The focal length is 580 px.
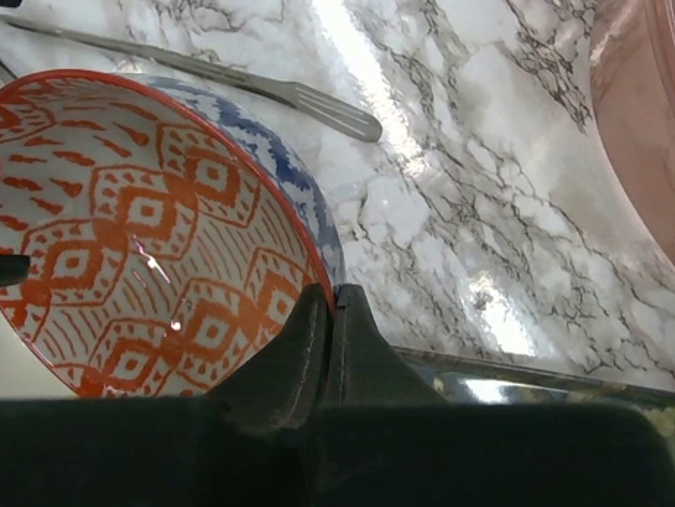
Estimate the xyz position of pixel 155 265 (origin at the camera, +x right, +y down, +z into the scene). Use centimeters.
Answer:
(-6.4, 0.4, 20.7)

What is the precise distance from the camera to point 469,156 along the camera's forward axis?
13.19 inches

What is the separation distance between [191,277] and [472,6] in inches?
9.42

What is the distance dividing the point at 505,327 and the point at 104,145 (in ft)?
0.800

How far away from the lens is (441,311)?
0.340m

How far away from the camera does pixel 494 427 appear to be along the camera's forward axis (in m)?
0.033

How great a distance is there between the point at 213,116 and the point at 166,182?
0.072 meters

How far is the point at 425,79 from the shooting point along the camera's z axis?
0.336m

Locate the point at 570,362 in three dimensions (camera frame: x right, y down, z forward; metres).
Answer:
(0.136, 0.063, 0.332)

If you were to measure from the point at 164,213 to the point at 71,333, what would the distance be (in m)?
0.050

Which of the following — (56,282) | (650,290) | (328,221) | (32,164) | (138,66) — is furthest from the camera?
(138,66)

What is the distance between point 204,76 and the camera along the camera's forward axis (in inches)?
13.68

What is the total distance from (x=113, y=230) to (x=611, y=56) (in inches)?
10.62

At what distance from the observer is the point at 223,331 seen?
0.204m

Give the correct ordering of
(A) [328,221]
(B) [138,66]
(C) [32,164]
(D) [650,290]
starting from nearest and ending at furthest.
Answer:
(A) [328,221] < (C) [32,164] < (D) [650,290] < (B) [138,66]

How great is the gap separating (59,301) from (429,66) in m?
0.241

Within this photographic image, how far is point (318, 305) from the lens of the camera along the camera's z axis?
0.411 feet

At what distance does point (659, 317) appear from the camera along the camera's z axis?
32.6 centimetres

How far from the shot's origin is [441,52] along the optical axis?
335 mm

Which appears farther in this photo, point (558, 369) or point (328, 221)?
point (558, 369)

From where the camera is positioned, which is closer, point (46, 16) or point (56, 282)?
point (56, 282)

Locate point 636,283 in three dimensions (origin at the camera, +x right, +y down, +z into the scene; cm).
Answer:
(17.3, 1.7, 32.7)

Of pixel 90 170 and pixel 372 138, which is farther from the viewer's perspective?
pixel 372 138
